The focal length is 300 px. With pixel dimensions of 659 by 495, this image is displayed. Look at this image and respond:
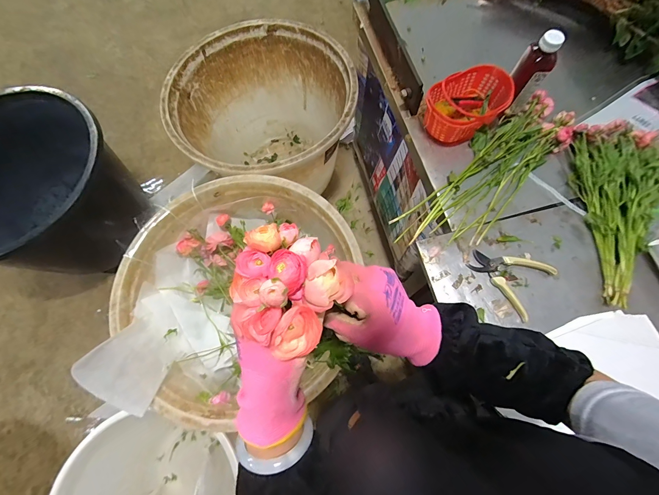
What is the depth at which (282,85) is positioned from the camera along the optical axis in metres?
1.576

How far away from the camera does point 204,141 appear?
1398 millimetres

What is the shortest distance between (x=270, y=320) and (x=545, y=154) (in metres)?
0.854

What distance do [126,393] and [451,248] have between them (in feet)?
2.886

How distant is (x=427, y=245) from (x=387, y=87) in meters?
0.498

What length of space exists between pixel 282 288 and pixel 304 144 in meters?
1.717

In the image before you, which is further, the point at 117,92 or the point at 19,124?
the point at 117,92

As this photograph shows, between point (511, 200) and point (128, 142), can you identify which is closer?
point (511, 200)

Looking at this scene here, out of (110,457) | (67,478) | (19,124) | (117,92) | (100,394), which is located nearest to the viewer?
(100,394)

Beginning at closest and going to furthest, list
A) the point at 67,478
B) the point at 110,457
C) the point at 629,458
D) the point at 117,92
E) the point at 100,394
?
the point at 629,458
the point at 100,394
the point at 67,478
the point at 110,457
the point at 117,92

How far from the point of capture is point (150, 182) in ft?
5.406

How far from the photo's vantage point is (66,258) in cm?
132.0

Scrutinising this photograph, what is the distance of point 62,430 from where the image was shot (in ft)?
4.320

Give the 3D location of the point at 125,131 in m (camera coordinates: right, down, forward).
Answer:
(-1.291, -0.735, 1.919)

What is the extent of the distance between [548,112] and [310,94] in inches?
42.64

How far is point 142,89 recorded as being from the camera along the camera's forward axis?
79.07 inches

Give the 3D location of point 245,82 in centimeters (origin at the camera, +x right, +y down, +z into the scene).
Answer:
(-41.8, -81.9, 150.7)

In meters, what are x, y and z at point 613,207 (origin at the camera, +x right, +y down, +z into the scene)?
(0.647, -0.091, 0.689)

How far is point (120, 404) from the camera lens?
746 millimetres

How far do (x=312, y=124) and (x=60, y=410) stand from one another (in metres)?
1.812

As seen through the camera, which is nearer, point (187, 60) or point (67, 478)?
point (67, 478)

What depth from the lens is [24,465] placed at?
1262 millimetres

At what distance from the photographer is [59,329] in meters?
1.446
